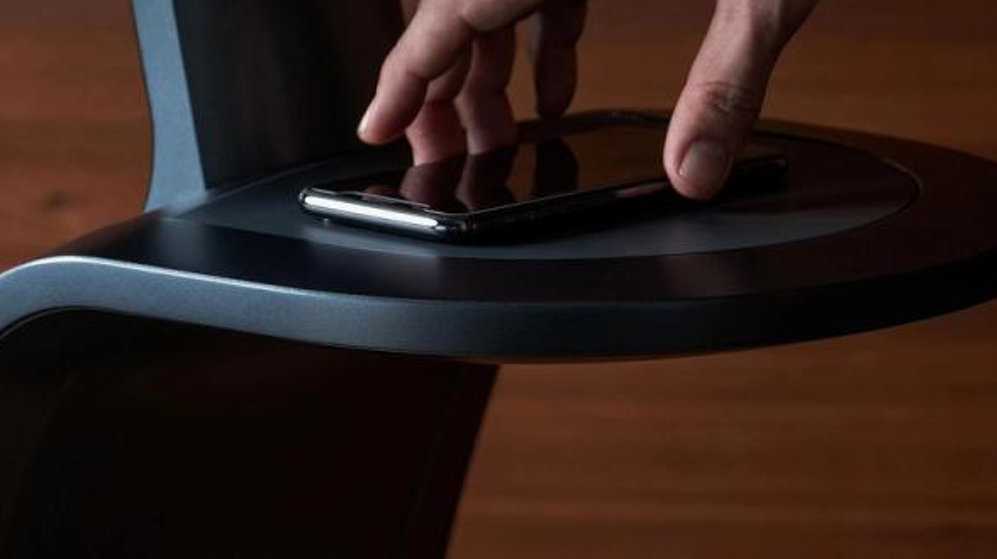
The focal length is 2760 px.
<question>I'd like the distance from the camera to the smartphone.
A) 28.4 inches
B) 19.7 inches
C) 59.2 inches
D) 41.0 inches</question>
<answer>A)</answer>
